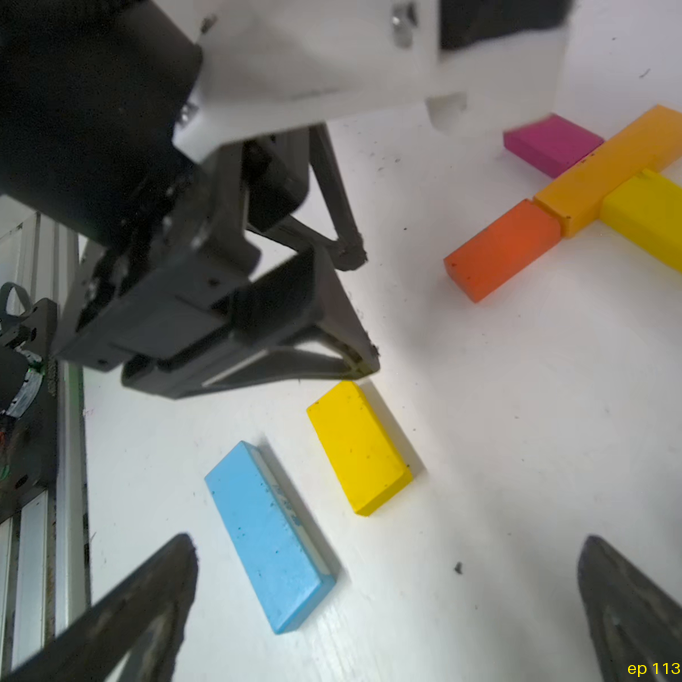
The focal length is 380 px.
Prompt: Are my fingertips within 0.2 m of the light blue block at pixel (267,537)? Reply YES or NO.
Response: YES

